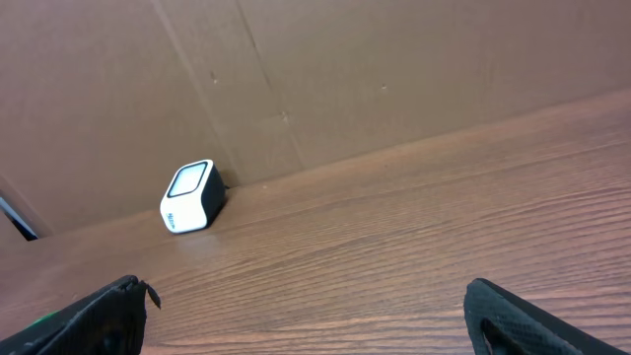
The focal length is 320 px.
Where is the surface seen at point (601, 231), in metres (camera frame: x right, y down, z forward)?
(0.272, 0.052, 0.298)

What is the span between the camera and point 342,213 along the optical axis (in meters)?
0.473

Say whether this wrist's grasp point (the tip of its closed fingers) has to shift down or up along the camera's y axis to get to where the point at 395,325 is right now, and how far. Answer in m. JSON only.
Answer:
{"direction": "down", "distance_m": 0.098}

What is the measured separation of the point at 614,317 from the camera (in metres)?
0.232

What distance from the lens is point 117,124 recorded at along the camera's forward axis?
2.235ft

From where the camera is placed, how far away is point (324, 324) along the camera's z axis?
12.21 inches

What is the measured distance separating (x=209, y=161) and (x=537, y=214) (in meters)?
0.535

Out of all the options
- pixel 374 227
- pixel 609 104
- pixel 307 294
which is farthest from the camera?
pixel 609 104

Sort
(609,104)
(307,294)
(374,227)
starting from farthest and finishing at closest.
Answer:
(609,104) > (374,227) > (307,294)

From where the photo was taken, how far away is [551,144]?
0.450 m

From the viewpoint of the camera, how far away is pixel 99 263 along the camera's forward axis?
1.963ft

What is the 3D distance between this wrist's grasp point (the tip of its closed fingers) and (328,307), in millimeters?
254

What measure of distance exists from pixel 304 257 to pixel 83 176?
65.3 centimetres

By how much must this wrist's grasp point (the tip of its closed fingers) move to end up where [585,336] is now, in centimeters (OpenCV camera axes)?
(5.3, -0.4, -3.3)

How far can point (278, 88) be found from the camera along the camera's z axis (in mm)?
595

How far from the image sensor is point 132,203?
2.562ft

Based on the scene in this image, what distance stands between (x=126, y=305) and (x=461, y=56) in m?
0.581

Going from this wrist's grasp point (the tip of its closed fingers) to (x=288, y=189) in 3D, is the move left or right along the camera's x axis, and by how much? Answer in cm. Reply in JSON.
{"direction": "left", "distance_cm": 4.6}

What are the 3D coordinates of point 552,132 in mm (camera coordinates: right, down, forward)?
(360, -65, 475)

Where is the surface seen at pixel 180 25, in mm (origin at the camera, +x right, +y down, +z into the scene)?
(-234, -269, 565)

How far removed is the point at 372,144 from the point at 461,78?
0.628 ft

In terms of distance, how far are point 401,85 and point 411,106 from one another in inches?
1.73

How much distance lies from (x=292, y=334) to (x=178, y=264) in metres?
0.268

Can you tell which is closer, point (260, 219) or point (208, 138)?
point (260, 219)

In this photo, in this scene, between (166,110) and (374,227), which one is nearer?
(374,227)

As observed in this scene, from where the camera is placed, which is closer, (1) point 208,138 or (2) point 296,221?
(2) point 296,221

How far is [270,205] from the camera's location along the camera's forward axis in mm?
574
